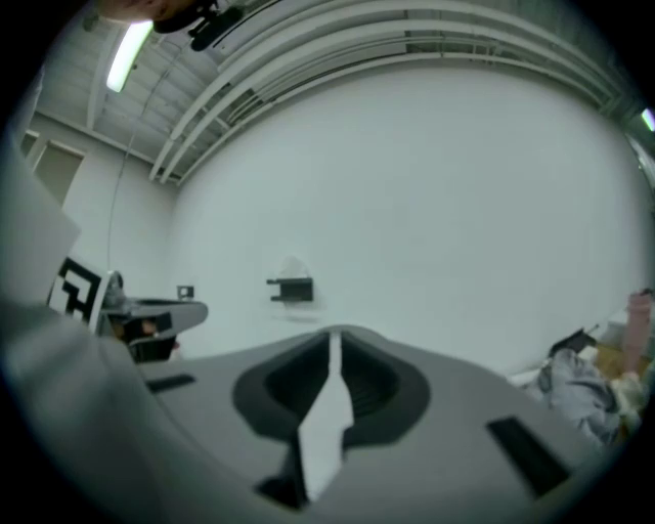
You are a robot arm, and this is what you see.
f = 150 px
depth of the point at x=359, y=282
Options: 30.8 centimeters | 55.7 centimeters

55.7 centimeters

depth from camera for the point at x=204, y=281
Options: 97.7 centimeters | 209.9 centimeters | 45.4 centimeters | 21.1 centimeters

97.7 centimeters

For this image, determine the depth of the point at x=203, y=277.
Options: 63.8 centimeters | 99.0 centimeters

99.0 centimeters

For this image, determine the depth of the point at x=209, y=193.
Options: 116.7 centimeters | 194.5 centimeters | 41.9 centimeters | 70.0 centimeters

116.7 centimeters

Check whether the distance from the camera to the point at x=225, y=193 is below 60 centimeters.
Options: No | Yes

No

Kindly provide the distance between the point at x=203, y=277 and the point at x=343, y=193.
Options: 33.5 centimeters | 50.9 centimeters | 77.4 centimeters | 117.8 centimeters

117.8 centimeters

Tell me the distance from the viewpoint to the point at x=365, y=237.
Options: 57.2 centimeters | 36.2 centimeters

57.2 centimeters

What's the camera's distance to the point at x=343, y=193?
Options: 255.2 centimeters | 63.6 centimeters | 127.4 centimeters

63.6 centimeters

